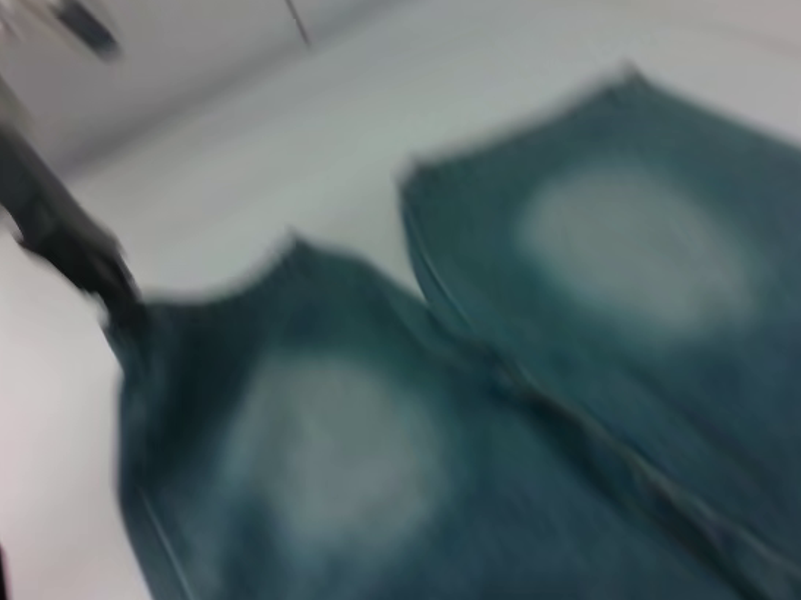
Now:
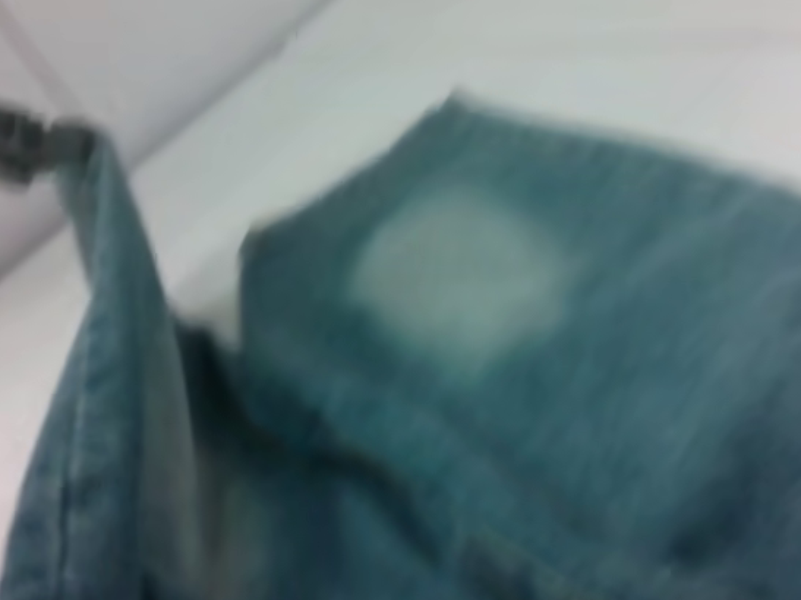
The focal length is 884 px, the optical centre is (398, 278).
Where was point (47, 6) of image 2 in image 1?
out of view
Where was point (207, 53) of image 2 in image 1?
out of view
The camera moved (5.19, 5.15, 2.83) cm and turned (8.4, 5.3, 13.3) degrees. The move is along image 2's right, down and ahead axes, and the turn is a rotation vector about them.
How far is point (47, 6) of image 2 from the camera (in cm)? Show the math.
Match in image 1: out of view, so can't triangulate
Estimated depth ≈ 80.2 cm
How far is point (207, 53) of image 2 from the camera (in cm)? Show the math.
Match in image 1: out of view, so can't triangulate
Estimated depth ≈ 89.7 cm
